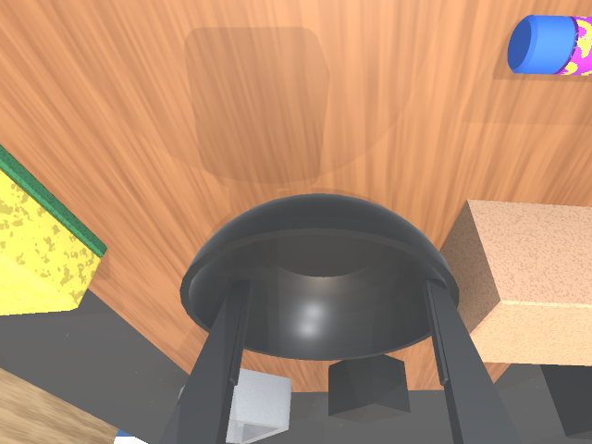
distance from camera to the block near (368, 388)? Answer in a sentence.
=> The distance between the lens and the block near (368, 388) is 24.5cm.
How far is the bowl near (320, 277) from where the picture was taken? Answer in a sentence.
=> The range from the camera to the bowl near (320, 277) is 18.0cm.
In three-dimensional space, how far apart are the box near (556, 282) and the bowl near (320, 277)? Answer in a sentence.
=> The real-world distance between the box near (556, 282) and the bowl near (320, 277) is approximately 10.1cm.
